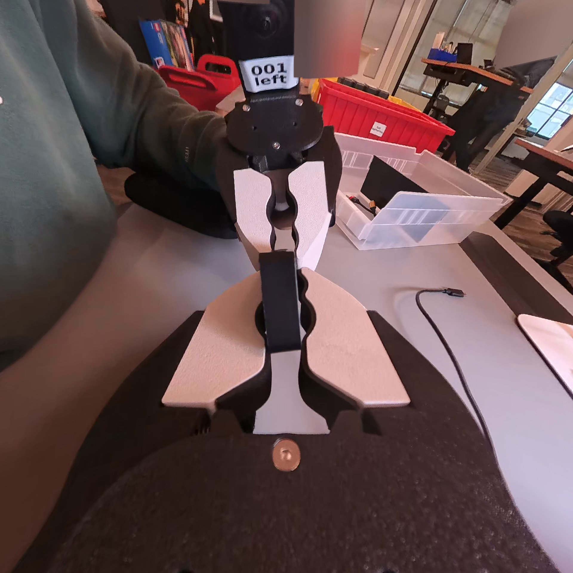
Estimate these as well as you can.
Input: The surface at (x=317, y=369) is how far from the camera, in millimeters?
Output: About 72mm.
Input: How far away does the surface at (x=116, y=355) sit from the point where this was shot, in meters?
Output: About 0.182m.
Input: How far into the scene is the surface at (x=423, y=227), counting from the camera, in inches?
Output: About 15.0in.
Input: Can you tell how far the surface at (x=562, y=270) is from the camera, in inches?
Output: About 97.8in.
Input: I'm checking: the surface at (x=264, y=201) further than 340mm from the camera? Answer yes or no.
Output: No.
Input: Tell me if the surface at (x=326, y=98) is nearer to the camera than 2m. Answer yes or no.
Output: Yes.
